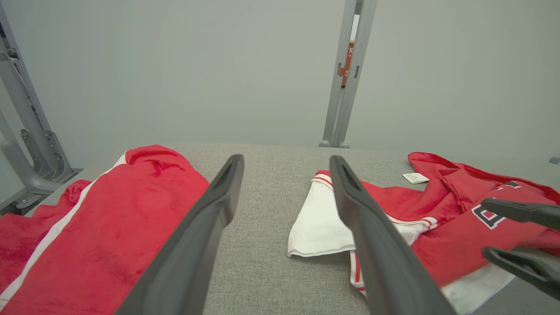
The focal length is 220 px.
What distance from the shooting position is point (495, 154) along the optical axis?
31.60 inches

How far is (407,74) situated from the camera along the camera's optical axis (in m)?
0.66

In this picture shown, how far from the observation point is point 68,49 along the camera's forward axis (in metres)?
0.61

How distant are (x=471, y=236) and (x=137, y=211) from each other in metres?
0.34

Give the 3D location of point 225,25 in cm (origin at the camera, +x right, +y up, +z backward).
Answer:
(-15.2, 35.5, -59.8)

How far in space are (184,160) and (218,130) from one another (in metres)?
0.44

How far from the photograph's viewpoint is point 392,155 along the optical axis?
1.446ft

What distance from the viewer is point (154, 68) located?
0.65m

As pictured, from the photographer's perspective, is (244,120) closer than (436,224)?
No

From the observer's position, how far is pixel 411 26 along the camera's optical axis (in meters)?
0.59

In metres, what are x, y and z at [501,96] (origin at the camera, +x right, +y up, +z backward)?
(0.755, 0.185, -0.690)

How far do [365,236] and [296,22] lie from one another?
658 mm

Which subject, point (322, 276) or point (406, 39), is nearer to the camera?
point (322, 276)

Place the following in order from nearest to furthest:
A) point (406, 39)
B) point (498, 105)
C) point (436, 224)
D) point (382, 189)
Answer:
point (436, 224) → point (382, 189) → point (406, 39) → point (498, 105)

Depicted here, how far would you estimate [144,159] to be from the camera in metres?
0.32

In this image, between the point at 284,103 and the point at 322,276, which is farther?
the point at 284,103

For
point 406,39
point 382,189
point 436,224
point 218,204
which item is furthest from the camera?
point 406,39

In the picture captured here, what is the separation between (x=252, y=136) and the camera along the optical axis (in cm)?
76.6

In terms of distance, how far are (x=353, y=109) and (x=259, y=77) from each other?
1.073 feet

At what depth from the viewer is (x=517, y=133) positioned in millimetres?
758

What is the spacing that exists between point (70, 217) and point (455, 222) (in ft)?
1.32

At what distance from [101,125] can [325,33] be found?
2.651 ft

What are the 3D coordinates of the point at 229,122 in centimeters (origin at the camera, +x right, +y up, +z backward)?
(-17.4, 9.6, -74.0)
